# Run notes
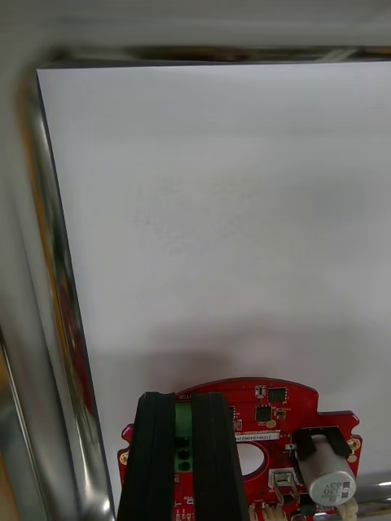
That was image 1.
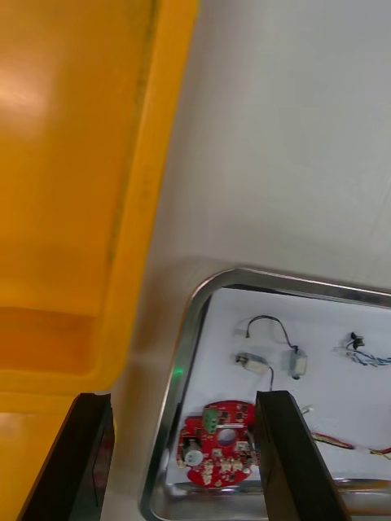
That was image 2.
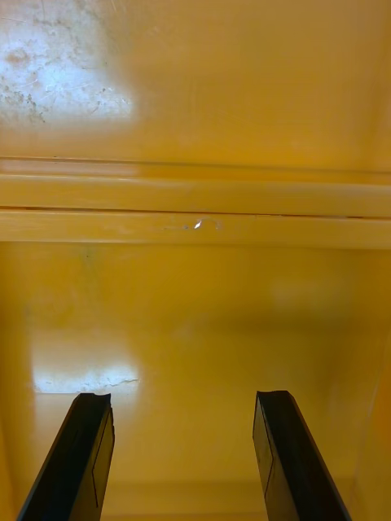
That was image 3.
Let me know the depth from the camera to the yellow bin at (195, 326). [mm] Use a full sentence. The yellow bin at (195, 326) has a depth from the camera of 234 millimetres.
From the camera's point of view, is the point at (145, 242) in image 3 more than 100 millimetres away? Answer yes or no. Yes.
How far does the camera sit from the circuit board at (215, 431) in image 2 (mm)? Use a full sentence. In camera coordinates, the circuit board at (215, 431) in image 2 has a depth of 294 millimetres.
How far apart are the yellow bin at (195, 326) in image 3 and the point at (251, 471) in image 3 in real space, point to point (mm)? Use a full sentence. The distance of the yellow bin at (195, 326) in image 3 from the point at (251, 471) in image 3 is about 151 millimetres.
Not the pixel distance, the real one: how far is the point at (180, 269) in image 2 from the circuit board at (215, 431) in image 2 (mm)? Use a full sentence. The point at (180, 269) in image 2 and the circuit board at (215, 431) in image 2 sit about 161 millimetres from each other.
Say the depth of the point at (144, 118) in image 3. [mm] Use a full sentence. The estimated depth of the point at (144, 118) in image 3 from the camera is 194 millimetres.
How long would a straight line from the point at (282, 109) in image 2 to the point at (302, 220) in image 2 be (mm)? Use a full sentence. Going straight from the point at (282, 109) in image 2 to the point at (302, 220) in image 2 covers 86 millimetres.
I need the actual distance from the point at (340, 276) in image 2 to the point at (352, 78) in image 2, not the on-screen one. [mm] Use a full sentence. A straight line from the point at (340, 276) in image 2 to the point at (352, 78) in image 2 would be 157 millimetres long.
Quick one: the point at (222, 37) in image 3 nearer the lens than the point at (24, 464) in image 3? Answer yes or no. Yes.
